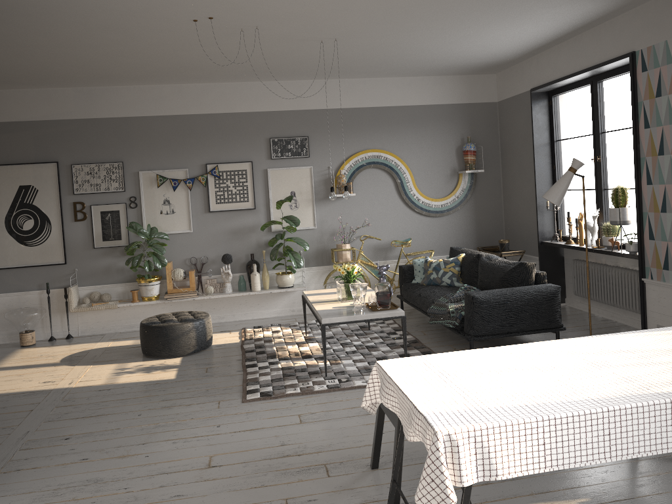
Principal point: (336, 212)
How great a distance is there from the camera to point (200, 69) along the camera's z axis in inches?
254

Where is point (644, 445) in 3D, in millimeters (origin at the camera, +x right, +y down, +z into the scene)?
(1034, 784, 1948)

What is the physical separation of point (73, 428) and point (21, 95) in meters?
4.44

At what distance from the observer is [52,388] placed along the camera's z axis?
16.6 feet

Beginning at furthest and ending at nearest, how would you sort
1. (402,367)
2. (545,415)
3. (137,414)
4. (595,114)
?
1. (595,114)
2. (137,414)
3. (402,367)
4. (545,415)

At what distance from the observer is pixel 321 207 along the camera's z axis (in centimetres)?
752

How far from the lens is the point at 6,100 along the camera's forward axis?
6858mm

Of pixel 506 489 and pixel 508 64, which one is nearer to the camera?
pixel 506 489

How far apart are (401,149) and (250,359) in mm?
3533

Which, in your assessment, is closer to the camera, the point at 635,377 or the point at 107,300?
the point at 635,377

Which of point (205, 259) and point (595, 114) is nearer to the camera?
point (595, 114)

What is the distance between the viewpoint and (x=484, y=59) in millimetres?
6875

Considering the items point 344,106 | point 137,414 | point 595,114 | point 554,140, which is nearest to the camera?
point 137,414

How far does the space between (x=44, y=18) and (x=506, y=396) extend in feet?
13.8

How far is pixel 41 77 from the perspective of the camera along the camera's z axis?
6.32 metres

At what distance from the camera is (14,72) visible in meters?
6.03

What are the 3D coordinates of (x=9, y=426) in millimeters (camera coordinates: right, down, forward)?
(-2379, 1559, 4231)

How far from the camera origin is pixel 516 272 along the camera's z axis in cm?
542

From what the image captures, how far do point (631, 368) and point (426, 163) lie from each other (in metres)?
5.59

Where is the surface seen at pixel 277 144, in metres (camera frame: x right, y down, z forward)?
(-0.74, -0.87, 7.38)

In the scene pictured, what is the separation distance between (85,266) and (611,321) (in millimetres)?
6037

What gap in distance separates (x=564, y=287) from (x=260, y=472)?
4.98 m

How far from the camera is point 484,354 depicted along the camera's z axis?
2.61 metres
